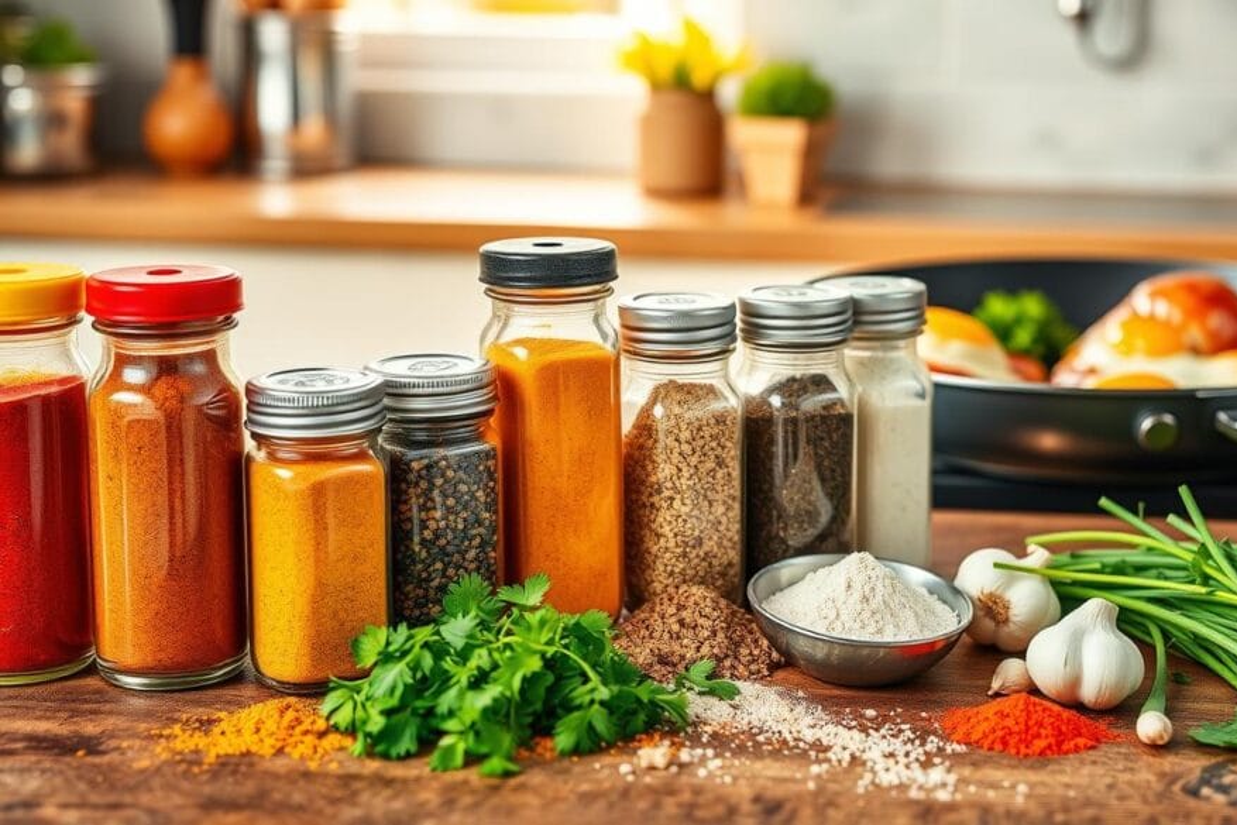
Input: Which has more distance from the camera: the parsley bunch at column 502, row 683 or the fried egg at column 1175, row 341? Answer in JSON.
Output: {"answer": "fried egg"}
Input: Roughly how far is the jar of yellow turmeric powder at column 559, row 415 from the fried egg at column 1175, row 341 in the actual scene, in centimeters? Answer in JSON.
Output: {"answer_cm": 40}
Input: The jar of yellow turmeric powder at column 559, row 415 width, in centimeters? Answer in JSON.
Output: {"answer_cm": 4}
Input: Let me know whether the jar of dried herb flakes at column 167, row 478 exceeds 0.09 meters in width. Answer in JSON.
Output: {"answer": false}
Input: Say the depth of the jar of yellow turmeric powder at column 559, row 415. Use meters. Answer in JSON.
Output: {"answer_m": 0.88}
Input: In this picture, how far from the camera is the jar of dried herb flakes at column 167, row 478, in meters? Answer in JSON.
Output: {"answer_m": 0.83}
